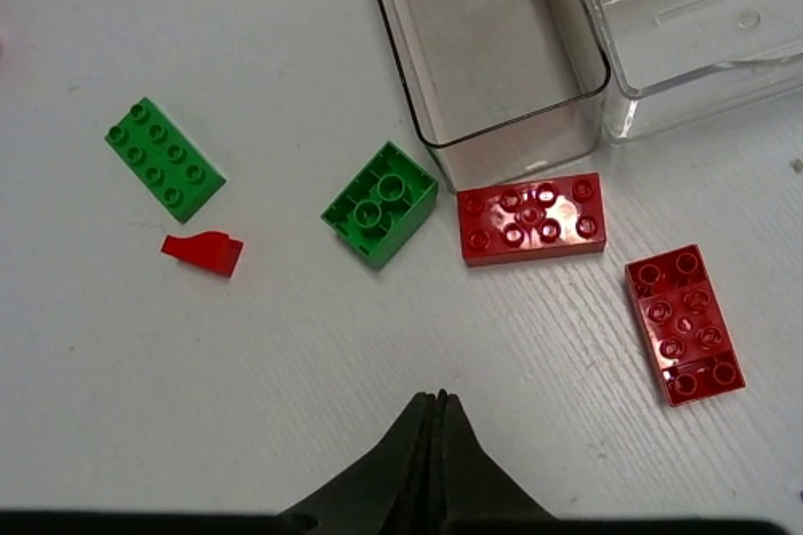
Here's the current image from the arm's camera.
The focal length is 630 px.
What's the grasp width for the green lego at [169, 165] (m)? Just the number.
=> 0.031
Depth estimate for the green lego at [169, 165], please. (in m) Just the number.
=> 0.321
